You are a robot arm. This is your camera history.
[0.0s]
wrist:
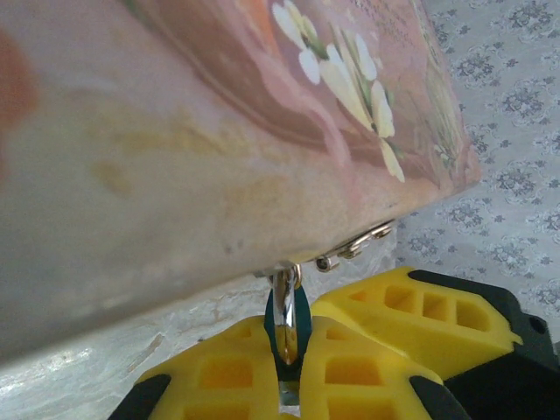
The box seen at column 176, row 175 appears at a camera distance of 2.0 in.
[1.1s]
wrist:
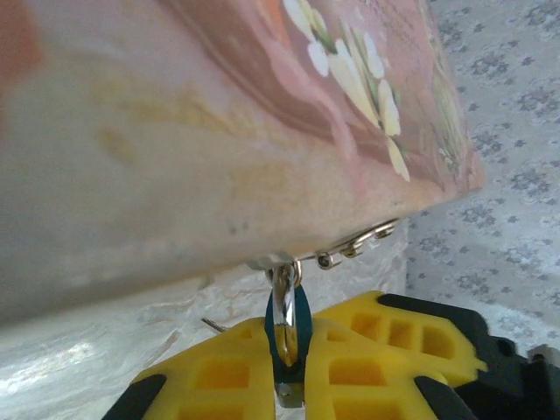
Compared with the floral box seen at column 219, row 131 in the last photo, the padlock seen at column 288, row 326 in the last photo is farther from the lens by 0.9 in.
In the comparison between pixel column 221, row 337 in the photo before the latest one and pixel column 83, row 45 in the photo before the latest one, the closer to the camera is pixel column 83, row 45 in the photo before the latest one.
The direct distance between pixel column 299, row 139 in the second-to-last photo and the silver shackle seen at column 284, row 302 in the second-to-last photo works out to 1.4 in.
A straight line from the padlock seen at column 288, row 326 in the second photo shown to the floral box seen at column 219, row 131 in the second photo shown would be 1.8 in long.
